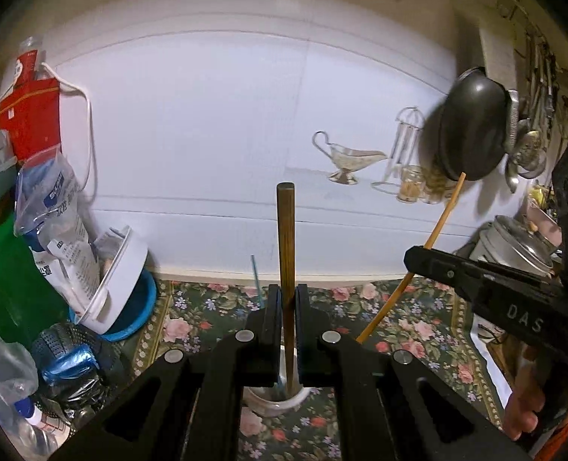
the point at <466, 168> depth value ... 30.8 cm
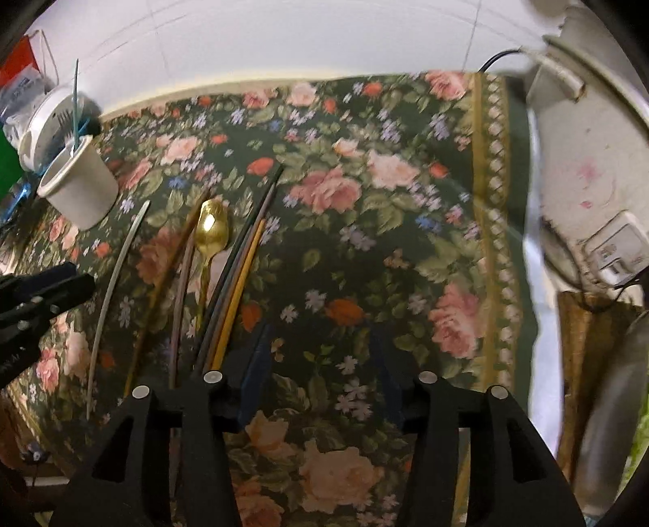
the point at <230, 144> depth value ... 26.0 cm
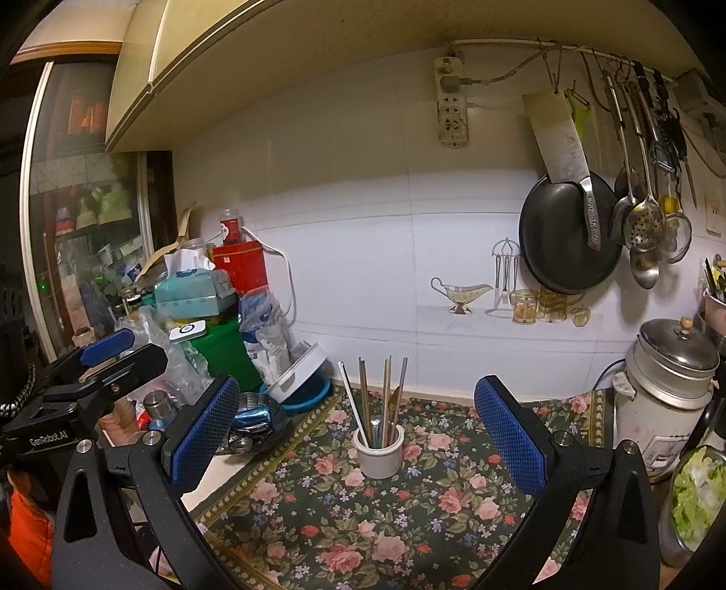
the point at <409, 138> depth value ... 50.2 cm
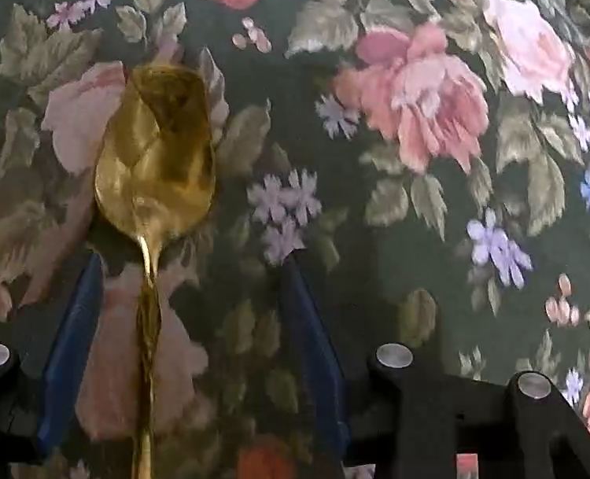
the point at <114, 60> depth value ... 13.4 cm
